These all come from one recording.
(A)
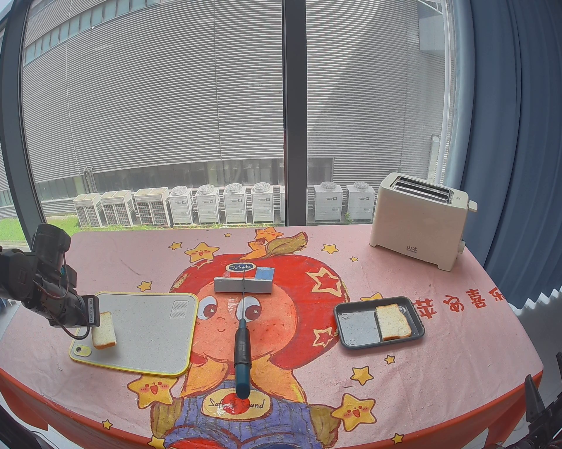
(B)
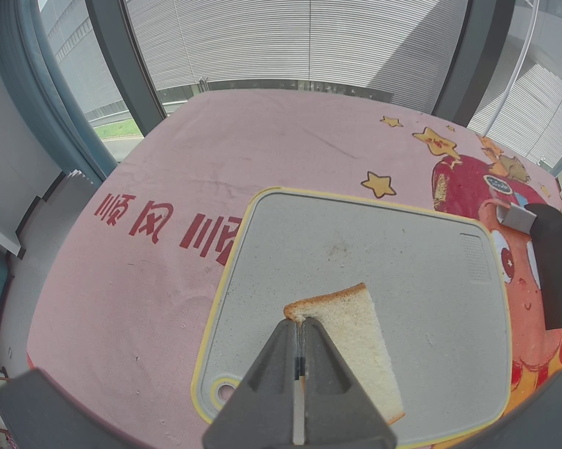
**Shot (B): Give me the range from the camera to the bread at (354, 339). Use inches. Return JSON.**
{"value_in": 3.0}

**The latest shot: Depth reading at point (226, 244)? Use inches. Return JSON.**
{"value_in": 6.2}

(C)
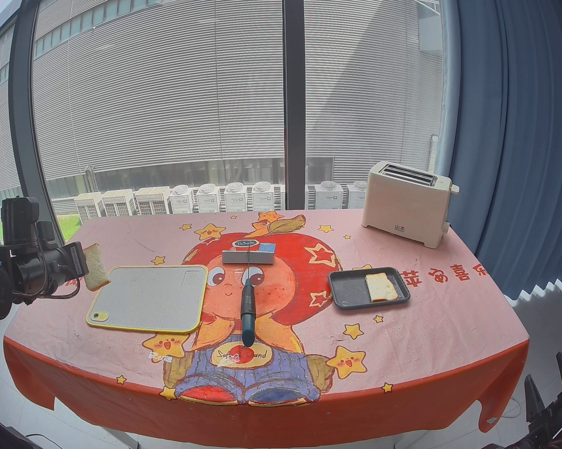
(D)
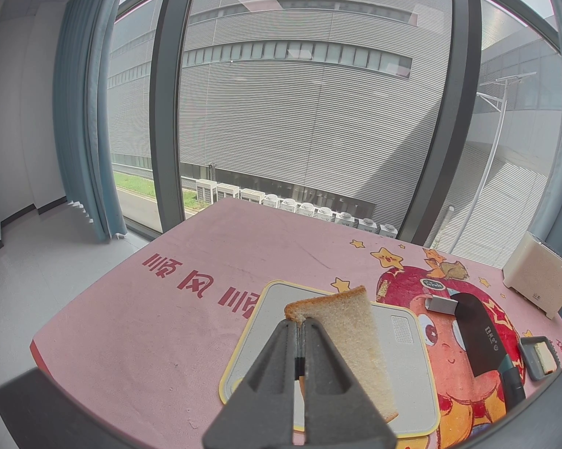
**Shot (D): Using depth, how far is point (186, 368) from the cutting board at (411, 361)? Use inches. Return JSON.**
{"value_in": 11.0}

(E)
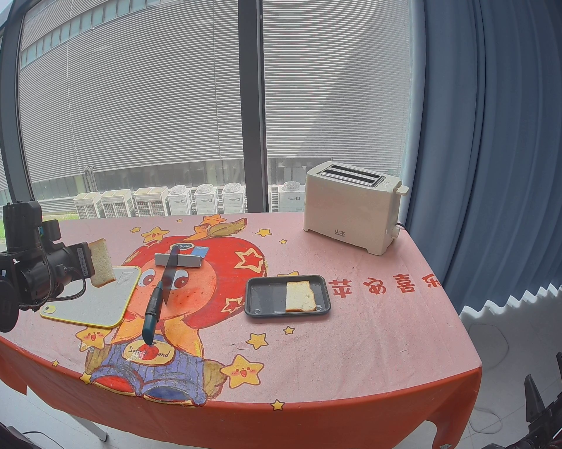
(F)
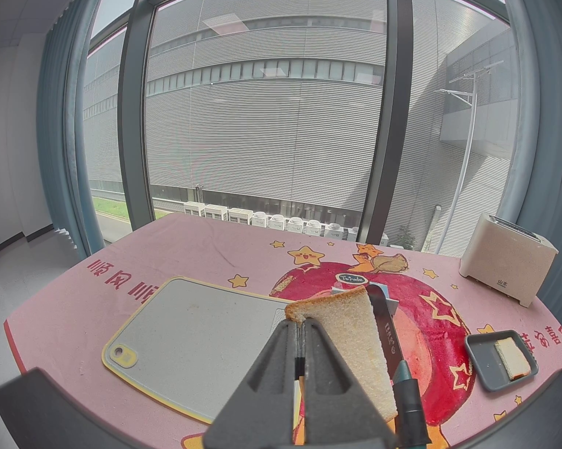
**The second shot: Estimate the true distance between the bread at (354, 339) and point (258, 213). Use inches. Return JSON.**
{"value_in": 4.9}

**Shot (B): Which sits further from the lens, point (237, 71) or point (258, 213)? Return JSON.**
{"value": "point (237, 71)"}

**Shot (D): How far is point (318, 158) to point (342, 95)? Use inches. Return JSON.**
{"value_in": 11.3}

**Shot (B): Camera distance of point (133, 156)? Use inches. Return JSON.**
{"value_in": 10.1}

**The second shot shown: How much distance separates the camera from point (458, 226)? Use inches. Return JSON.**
{"value_in": 5.7}

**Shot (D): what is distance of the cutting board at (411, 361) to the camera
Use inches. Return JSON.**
{"value_in": 7.3}

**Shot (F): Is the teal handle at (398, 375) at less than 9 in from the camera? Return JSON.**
{"value": true}

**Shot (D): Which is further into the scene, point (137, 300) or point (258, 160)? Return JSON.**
{"value": "point (258, 160)"}

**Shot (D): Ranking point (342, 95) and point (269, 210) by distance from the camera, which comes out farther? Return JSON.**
{"value": "point (342, 95)"}

